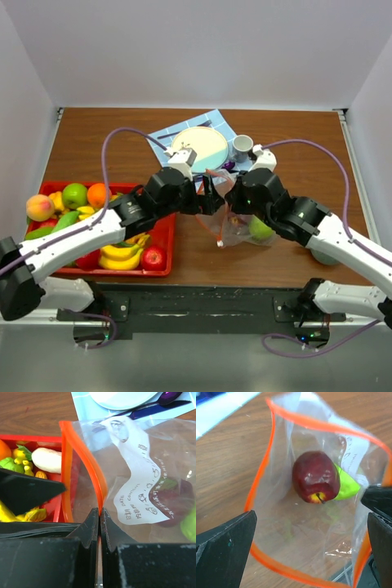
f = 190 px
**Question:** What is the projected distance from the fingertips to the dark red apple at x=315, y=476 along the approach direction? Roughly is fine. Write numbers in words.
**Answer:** thirteen centimetres

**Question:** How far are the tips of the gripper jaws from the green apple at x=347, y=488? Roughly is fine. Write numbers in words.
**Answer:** twenty-three centimetres

